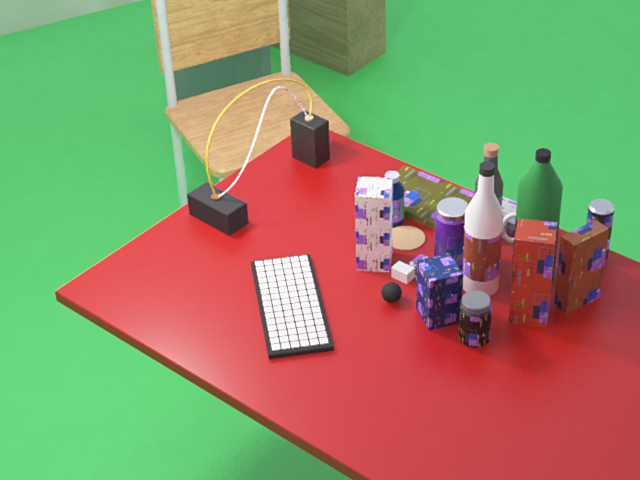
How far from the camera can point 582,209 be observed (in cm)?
416.5

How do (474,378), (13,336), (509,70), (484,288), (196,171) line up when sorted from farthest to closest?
1. (509,70)
2. (196,171)
3. (13,336)
4. (484,288)
5. (474,378)

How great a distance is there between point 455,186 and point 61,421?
1.304 meters

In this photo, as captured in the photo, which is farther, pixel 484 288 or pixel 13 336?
pixel 13 336

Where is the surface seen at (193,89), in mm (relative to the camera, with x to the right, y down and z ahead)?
(-452, -538, 4600)

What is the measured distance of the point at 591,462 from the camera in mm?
2281

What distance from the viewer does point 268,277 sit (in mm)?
2693

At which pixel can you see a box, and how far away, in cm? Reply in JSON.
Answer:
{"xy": [439, 291], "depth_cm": 251.4}

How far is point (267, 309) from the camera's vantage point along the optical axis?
261.2cm

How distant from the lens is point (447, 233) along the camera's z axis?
2646mm

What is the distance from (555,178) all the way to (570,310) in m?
0.276

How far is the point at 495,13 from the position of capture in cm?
523.8

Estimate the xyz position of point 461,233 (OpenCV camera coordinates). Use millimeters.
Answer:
(291, -13, 2647)

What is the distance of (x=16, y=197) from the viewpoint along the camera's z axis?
4.320m

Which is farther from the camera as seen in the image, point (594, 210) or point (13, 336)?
point (13, 336)

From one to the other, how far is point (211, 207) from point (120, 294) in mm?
291

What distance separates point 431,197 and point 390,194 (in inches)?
11.55

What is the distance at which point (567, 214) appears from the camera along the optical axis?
4146 mm
